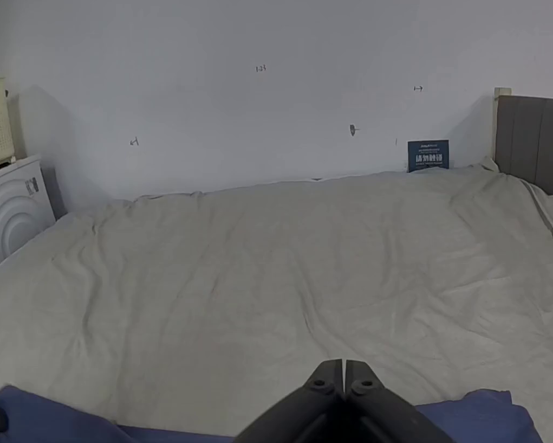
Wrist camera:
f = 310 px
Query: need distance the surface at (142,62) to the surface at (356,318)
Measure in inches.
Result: Approximately 53.6 in.
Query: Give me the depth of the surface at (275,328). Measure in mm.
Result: It's about 443 mm away.
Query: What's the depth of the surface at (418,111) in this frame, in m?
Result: Depth: 1.083 m.
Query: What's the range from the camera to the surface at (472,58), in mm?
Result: I'd say 950 mm.
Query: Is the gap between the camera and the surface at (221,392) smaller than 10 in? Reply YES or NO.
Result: NO
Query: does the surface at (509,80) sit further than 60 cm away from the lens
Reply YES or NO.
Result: YES
